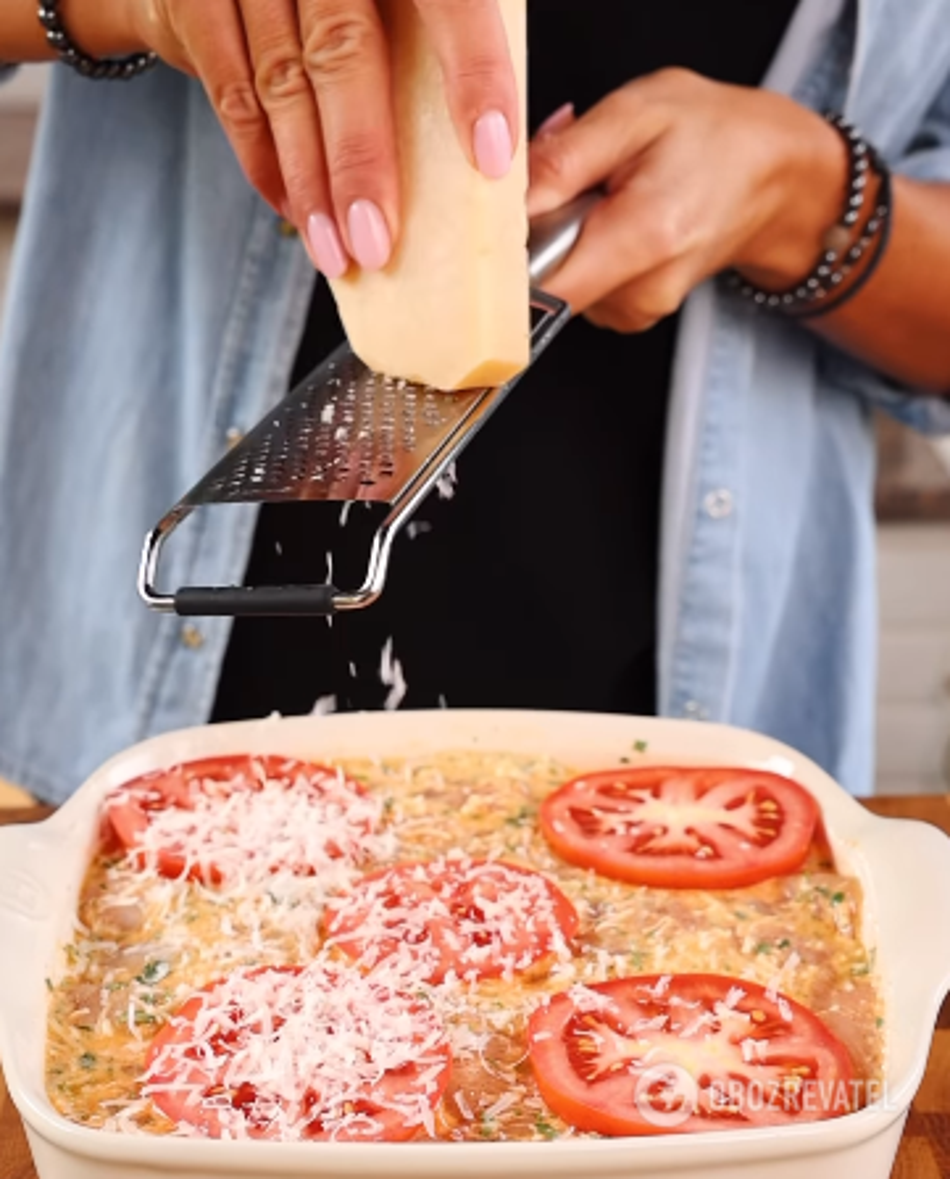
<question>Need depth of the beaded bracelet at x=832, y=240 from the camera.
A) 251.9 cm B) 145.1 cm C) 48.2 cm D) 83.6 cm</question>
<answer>D</answer>
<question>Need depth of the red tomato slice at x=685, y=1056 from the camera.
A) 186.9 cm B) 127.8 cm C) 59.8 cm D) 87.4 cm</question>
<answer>C</answer>
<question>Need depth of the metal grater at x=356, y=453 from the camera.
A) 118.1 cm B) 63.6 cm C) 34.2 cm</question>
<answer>B</answer>
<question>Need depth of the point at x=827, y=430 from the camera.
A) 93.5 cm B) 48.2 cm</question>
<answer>A</answer>
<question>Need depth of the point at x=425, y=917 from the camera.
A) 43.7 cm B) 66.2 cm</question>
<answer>B</answer>
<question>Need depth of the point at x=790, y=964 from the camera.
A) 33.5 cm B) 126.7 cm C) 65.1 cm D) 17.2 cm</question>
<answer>C</answer>
